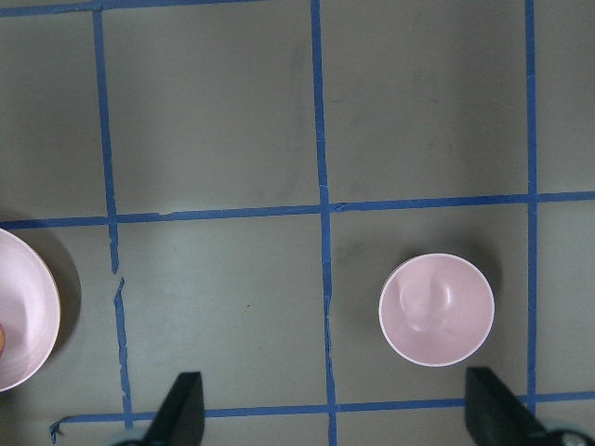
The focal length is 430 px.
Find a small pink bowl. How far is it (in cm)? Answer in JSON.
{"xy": [437, 297], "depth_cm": 49.9}
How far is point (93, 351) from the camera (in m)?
0.51
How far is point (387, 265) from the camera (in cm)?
50.2
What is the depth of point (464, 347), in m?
0.47
